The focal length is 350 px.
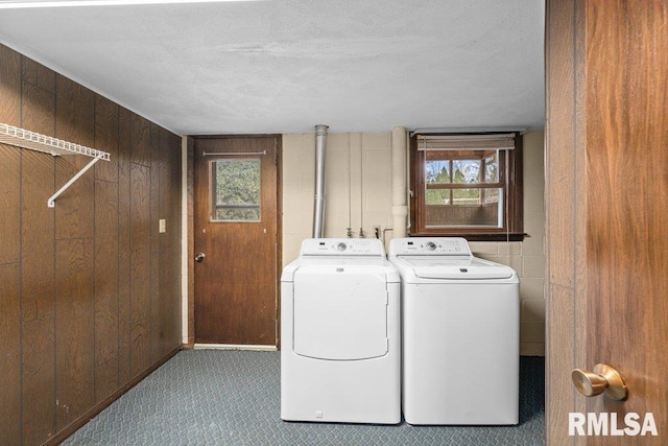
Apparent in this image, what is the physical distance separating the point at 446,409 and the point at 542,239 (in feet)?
6.16

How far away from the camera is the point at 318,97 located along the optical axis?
7.80ft

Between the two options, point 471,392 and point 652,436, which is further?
point 471,392

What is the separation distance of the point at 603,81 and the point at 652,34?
11 centimetres

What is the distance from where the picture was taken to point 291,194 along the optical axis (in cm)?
333

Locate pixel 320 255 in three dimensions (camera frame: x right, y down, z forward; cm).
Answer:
(-11, 26, 288)

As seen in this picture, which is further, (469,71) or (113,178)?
(113,178)

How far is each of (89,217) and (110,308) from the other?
63 cm

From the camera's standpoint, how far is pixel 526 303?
3184 millimetres

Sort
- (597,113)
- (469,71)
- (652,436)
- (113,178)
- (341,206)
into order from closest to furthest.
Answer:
1. (652,436)
2. (597,113)
3. (469,71)
4. (113,178)
5. (341,206)

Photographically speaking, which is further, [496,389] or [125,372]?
[125,372]

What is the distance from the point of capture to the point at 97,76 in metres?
2.03

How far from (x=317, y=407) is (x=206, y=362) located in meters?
1.35

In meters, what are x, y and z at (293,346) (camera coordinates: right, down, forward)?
(-0.24, 0.75, 2.16)

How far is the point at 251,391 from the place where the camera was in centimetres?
256

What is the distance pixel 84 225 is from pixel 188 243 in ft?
4.17

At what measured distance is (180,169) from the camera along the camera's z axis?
3.33 m

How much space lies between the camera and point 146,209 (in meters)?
2.78

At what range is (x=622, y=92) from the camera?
656 millimetres

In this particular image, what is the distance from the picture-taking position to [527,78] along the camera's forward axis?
2088mm

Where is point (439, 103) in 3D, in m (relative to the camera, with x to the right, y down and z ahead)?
(0.75, -0.85, 2.52)

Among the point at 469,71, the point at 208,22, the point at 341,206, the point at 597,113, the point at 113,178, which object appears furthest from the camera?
the point at 341,206

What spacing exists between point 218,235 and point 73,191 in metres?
1.43
